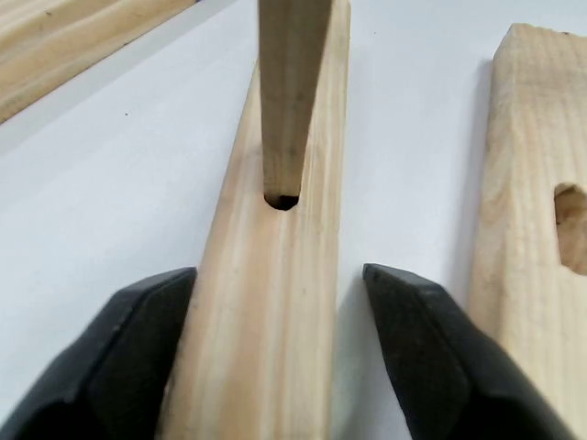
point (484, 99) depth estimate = 6.0 inches
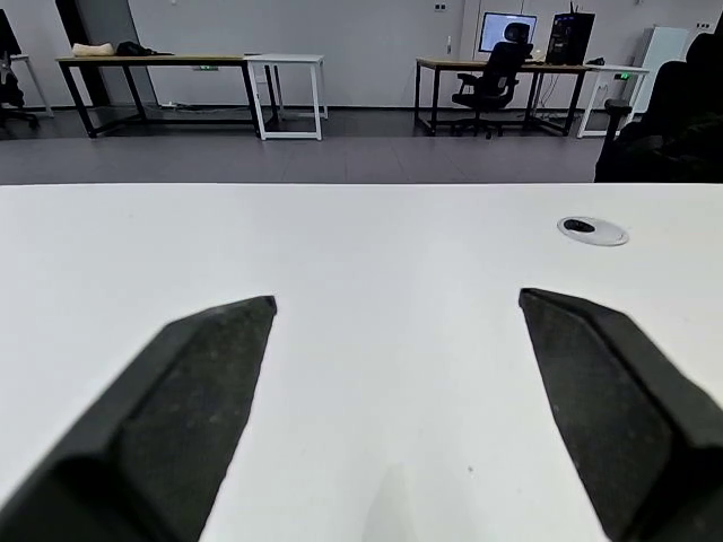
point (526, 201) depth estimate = 15.7 inches
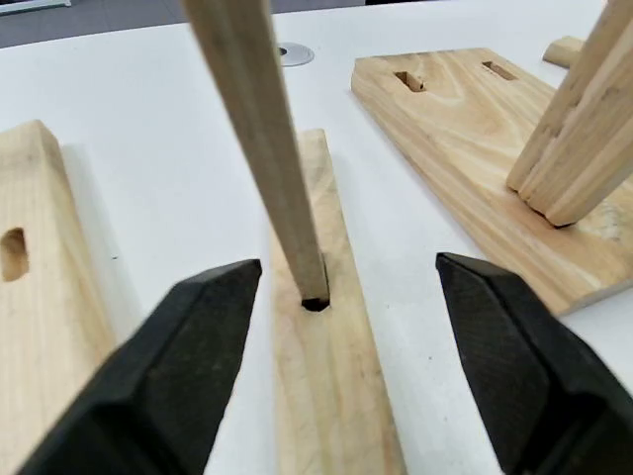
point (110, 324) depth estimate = 5.7 inches
